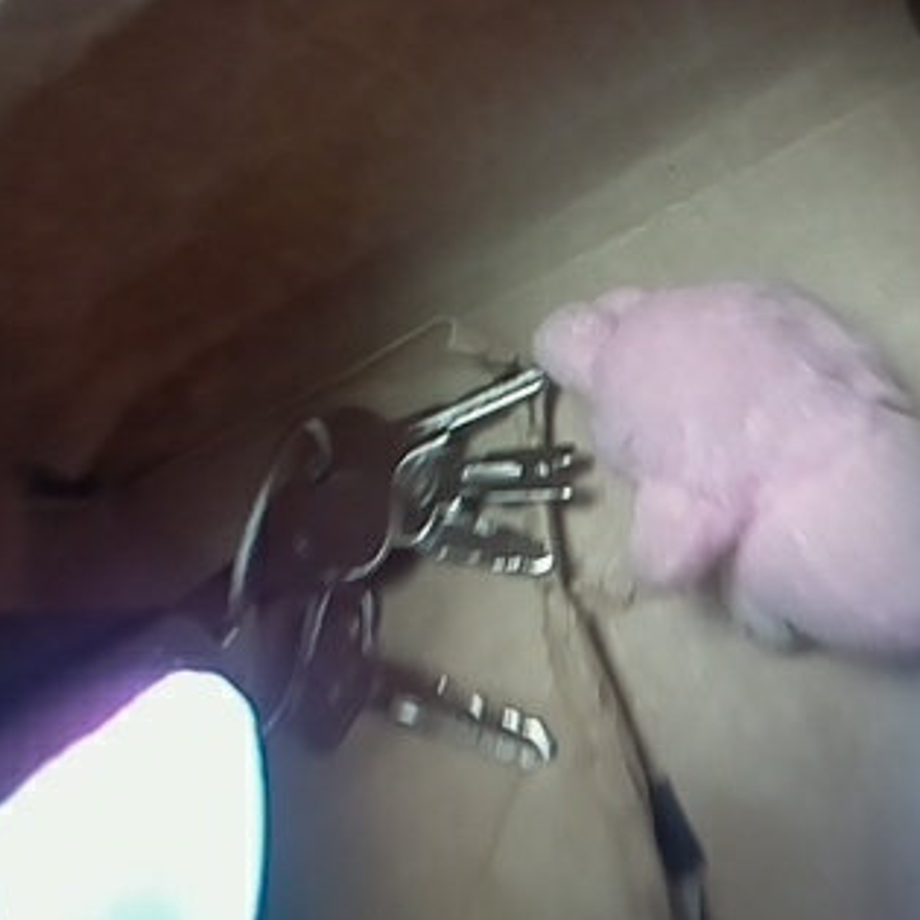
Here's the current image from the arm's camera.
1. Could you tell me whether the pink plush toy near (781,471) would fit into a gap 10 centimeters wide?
yes
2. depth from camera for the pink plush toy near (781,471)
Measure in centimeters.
13.0 centimeters
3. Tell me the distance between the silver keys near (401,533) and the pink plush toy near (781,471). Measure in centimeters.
7.3 centimeters
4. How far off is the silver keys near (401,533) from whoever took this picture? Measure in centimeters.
17.1 centimeters
